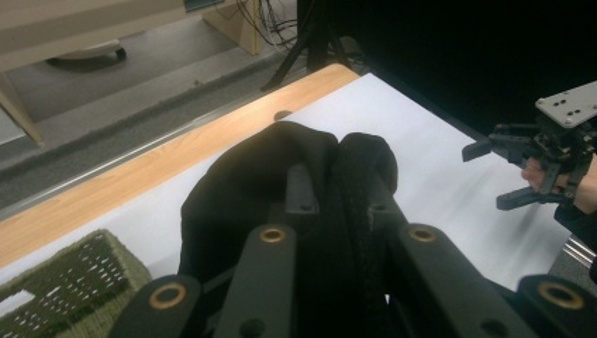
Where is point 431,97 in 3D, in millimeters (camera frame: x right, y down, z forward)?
(662, -356, 1520)

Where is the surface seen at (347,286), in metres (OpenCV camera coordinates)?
(0.012, 0.028, 0.074)

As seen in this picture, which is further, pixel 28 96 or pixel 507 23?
pixel 28 96

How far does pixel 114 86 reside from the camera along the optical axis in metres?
1.58

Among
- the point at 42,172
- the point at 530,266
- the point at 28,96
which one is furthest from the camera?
the point at 28,96

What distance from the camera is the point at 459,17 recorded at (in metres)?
1.23

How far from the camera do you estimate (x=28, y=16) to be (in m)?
1.06

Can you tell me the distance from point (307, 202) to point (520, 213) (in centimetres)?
57.3

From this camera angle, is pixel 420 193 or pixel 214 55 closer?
pixel 420 193

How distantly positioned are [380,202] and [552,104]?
15.16 inches

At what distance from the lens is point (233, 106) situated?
155.4cm

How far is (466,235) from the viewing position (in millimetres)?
484

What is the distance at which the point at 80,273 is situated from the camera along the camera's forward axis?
1.106 feet

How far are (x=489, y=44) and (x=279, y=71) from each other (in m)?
0.95

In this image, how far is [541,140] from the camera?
382 mm

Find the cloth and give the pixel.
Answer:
(269, 169)

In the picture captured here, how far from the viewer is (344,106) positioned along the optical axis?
2.166 ft

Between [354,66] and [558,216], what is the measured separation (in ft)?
5.10
